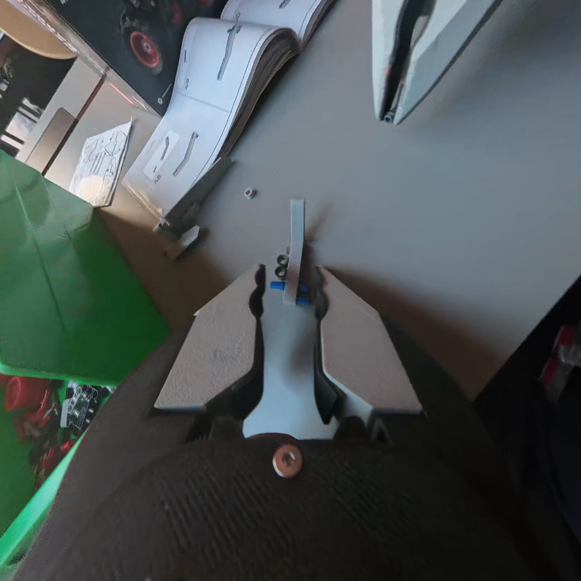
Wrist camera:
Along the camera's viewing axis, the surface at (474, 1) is 8.8 cm out.
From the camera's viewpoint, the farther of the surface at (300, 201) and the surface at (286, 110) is the surface at (286, 110).
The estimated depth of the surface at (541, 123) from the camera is 12.3 cm.
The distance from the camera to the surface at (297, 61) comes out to 20.6 cm.
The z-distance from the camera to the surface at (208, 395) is 6.6 cm.
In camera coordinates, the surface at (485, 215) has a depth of 12.4 cm.
